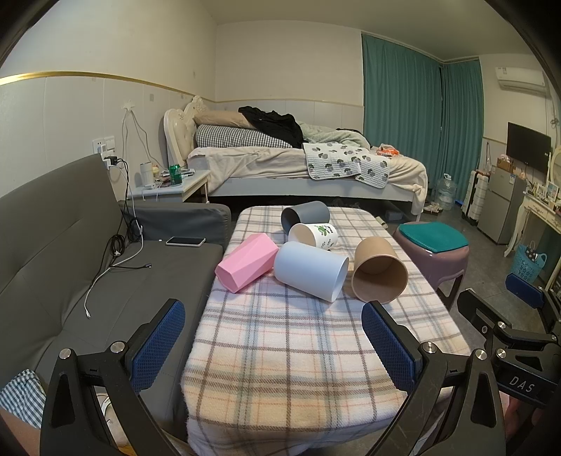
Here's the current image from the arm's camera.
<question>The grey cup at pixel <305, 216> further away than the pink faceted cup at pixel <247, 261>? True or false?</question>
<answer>True.</answer>
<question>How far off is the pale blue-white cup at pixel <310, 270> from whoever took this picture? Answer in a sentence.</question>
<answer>From where the picture was taken, the pale blue-white cup at pixel <310, 270> is about 29.5 centimeters away.</answer>
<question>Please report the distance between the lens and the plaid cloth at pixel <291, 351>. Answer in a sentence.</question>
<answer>The image puts the plaid cloth at pixel <291, 351> at a depth of 23.7 centimeters.</answer>
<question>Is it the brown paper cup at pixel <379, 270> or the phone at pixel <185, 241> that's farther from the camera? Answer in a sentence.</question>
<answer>Depth comparison of the brown paper cup at pixel <379, 270> and the phone at pixel <185, 241>: the farther is the phone.</answer>
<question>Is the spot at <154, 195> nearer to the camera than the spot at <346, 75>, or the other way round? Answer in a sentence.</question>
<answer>Between the spot at <346, 75> and the spot at <154, 195>, the one that comes first in depth is the spot at <154, 195>.</answer>
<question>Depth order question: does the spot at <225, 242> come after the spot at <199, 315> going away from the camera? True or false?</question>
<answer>True.</answer>
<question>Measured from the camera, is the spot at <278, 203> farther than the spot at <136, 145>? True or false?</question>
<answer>True.</answer>
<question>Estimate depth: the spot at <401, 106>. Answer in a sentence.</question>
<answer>The camera is separated from the spot at <401, 106> by 236.4 centimeters.</answer>
